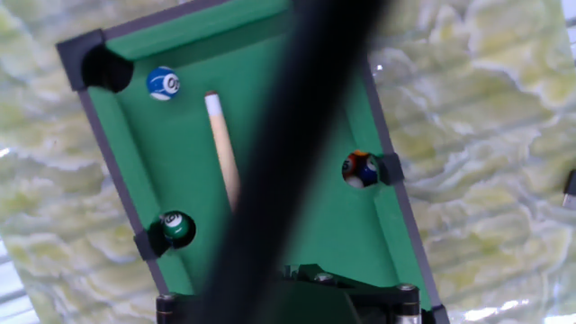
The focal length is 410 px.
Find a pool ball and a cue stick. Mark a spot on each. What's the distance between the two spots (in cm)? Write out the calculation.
Pool ball: at (163, 82), depth ≈ 32.1 cm
Cue stick: at (227, 160), depth ≈ 34.0 cm
Gap in the image plane ≈ 7.7 cm
Depth gap = 34.0 - 32.1 = 1.9 cm
Straight-line distance = √(gap in the image plane² + depth gap²) = √(7.7² + 1.9²) = 7.9 cm
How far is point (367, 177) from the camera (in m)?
0.378
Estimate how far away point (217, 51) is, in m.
0.341
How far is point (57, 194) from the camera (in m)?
0.411
